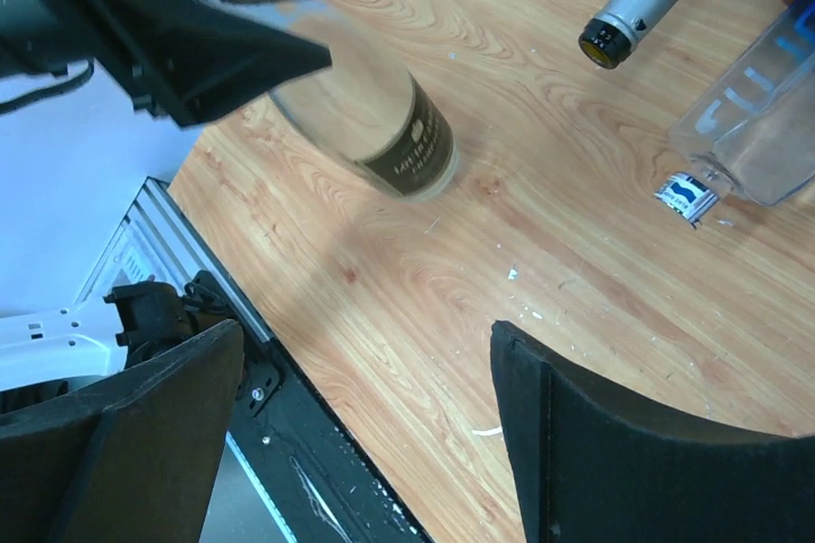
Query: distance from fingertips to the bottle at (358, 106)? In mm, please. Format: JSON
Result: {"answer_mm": 194}
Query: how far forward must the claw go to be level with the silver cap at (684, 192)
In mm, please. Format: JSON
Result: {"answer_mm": 144}
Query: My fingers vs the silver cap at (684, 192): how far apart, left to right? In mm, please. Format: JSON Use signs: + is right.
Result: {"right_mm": 187}
